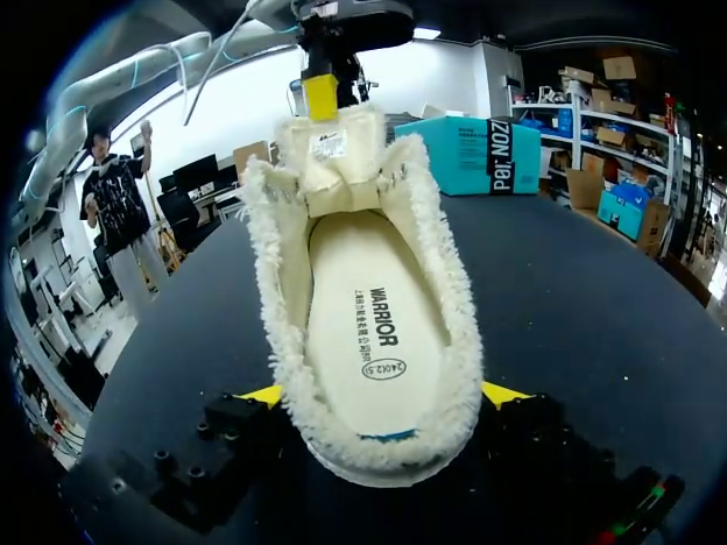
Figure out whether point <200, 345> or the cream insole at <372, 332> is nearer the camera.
the cream insole at <372, 332>
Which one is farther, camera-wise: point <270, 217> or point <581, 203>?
point <581, 203>
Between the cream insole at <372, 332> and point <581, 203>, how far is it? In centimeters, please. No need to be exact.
166 centimetres
